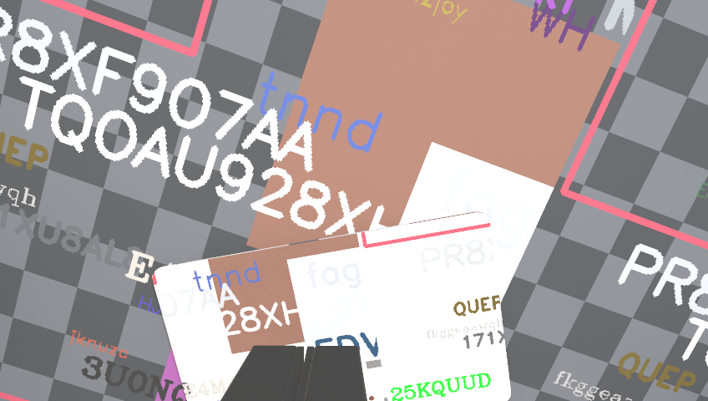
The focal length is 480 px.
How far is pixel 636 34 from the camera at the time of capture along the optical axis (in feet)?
0.36

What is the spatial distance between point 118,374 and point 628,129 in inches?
5.67

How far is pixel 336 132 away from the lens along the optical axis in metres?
0.11

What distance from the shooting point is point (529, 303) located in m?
0.12

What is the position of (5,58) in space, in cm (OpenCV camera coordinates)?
(-8.0, -3.3, 11.0)

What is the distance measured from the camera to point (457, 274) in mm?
121

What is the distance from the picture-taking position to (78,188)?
0.382ft

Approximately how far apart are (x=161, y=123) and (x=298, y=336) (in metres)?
0.06

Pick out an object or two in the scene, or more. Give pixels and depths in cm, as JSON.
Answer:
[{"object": "card", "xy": [350, 296], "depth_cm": 12.2}]

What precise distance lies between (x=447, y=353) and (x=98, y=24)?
4.59 inches

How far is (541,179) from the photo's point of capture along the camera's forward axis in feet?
0.38

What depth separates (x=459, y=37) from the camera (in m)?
0.11

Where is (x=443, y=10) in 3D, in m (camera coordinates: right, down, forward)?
(0.020, -0.043, 0.108)

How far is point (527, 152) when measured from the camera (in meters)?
0.12

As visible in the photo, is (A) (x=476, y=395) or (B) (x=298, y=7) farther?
(A) (x=476, y=395)
